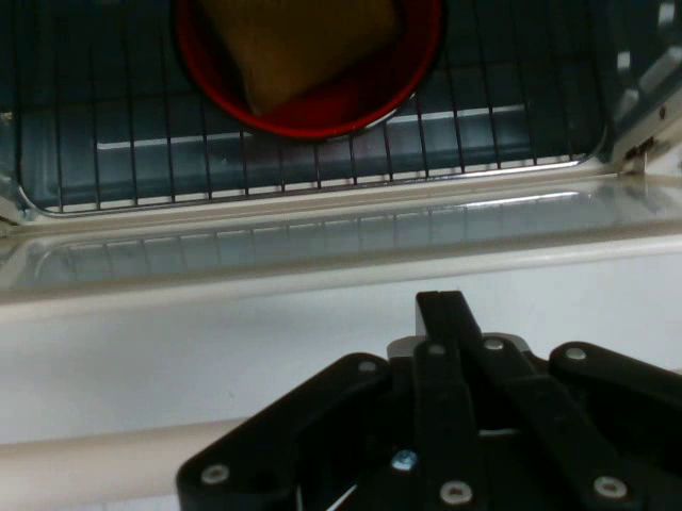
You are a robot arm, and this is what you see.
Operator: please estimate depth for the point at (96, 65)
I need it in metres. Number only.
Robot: 0.464
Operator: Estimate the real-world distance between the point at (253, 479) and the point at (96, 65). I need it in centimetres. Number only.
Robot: 42.7
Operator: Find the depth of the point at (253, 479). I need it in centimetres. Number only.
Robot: 10.7
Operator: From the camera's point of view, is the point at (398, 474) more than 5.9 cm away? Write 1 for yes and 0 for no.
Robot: 1
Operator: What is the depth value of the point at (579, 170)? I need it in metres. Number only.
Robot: 0.433
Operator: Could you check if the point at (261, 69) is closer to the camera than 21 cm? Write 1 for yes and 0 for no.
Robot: 0
